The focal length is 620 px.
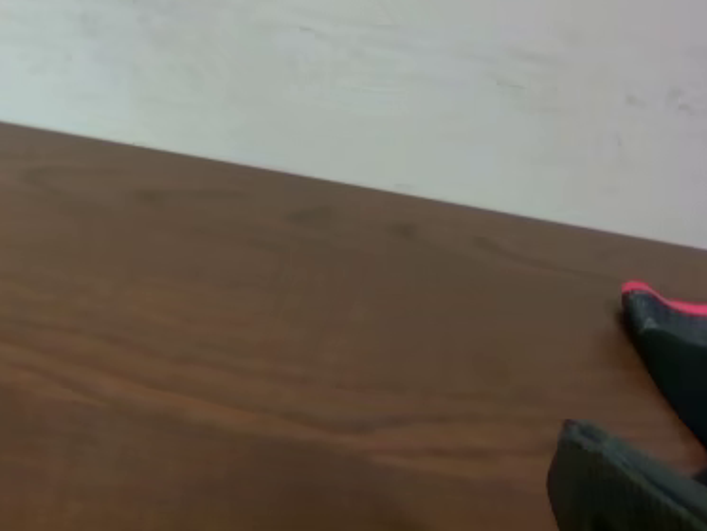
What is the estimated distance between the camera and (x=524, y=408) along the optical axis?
0.394 m

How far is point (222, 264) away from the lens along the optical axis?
0.448 metres

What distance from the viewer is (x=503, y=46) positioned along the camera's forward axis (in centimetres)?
54.7

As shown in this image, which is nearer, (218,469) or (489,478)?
(218,469)

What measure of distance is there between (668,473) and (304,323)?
338 mm

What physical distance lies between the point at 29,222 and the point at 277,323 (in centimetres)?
20.8

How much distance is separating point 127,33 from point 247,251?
0.239 m

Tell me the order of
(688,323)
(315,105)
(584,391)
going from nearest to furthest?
(584,391) < (688,323) < (315,105)

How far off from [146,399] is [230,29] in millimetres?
348

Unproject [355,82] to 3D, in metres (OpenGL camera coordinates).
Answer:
(0.000, 0.166, -0.558)

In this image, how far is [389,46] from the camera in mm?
543

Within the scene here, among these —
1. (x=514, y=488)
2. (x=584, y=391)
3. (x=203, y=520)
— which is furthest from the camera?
(x=584, y=391)

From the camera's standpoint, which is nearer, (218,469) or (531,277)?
(218,469)

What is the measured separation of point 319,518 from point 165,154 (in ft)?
1.352

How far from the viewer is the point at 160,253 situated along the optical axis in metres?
0.440

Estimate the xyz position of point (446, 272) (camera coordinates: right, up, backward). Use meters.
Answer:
(0.072, -0.005, -0.517)

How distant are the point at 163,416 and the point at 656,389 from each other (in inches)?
12.76

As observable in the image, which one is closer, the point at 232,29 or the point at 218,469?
the point at 218,469

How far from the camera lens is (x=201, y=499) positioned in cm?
28.0

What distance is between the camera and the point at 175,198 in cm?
51.6

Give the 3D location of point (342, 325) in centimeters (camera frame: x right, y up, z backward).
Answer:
(-0.9, -4.0, -42.2)

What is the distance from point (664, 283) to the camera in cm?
58.5

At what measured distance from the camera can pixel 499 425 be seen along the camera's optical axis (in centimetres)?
37.7
